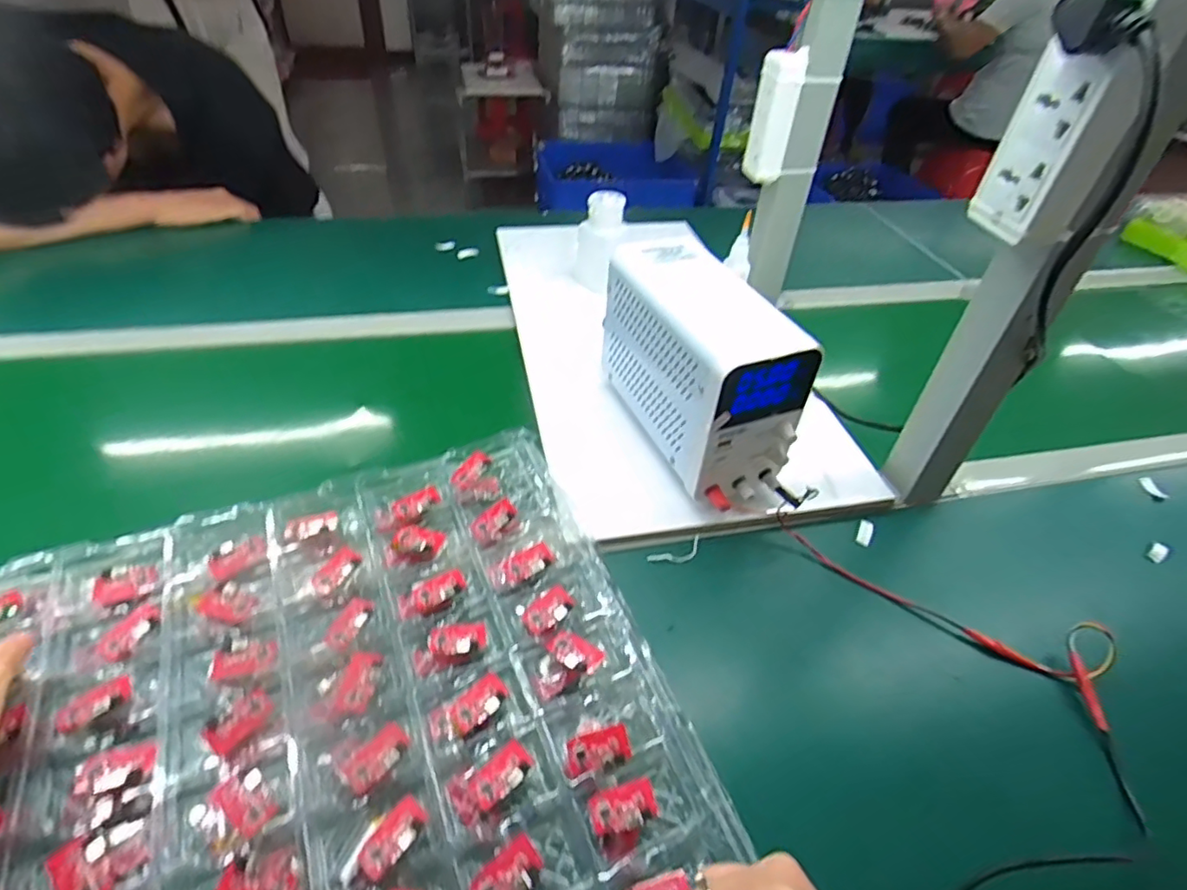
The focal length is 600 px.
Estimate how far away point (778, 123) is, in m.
0.634
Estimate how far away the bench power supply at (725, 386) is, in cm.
51.7
